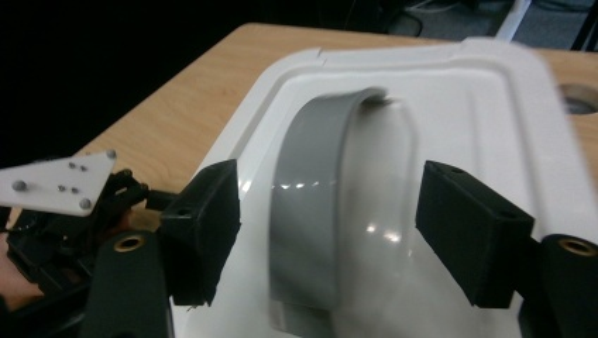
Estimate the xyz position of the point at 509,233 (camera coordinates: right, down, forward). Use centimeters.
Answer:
(4.8, 1.5, 6.8)

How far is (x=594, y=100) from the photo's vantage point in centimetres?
30.1

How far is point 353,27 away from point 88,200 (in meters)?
1.61

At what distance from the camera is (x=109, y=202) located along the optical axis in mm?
269

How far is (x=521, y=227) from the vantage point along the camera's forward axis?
0.223 ft

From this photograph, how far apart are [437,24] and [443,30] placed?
72 mm

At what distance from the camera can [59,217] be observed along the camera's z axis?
228 millimetres

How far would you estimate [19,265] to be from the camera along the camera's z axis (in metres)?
0.22

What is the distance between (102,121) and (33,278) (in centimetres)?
72.8

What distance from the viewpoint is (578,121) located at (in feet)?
0.94

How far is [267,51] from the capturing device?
1.733 feet

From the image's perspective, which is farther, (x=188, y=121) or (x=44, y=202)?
(x=188, y=121)

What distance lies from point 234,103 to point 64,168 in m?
0.26

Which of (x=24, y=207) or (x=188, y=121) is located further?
(x=188, y=121)

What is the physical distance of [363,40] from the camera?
47.5cm

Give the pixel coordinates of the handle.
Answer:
(318, 183)

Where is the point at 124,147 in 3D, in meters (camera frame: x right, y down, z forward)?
(-0.252, -0.031, 0.442)

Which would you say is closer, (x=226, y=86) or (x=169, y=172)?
(x=169, y=172)
